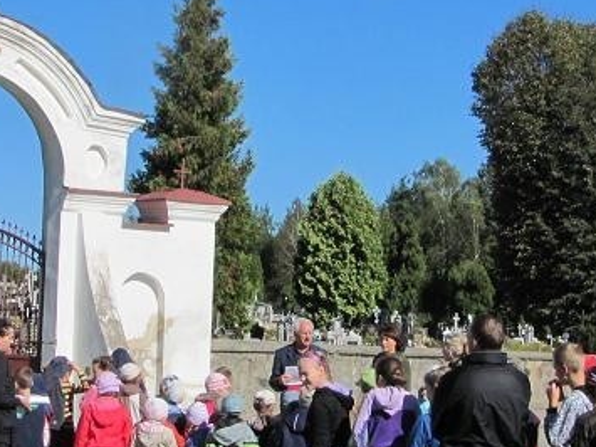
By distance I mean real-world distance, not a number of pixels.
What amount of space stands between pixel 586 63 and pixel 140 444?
33806 millimetres

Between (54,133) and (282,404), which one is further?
(54,133)

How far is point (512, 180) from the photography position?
40.0m

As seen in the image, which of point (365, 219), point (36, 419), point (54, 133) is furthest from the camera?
point (365, 219)

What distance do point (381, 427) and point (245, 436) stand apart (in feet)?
4.86

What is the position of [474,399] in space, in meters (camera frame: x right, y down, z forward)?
(0.93, 0.93, 6.46)

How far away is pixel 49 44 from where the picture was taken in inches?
602

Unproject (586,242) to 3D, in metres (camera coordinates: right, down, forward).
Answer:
(8.92, 0.60, 37.98)

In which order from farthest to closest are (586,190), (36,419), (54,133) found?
(586,190)
(54,133)
(36,419)

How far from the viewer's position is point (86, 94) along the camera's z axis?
51.5 feet

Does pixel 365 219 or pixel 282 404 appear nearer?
pixel 282 404

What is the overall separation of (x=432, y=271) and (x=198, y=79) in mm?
26350

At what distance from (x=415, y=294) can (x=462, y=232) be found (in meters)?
9.06

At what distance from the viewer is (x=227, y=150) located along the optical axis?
125ft

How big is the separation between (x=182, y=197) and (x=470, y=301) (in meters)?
38.8

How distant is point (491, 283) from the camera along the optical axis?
176 ft

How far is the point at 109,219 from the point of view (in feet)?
52.8

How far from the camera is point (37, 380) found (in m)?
11.6

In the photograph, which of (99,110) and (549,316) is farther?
(549,316)

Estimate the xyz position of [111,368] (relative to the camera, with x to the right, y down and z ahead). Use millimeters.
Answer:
(-1693, 1319, 11052)

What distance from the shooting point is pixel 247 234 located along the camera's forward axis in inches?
1516

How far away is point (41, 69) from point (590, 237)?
84.9 feet

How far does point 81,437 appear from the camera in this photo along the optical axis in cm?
992
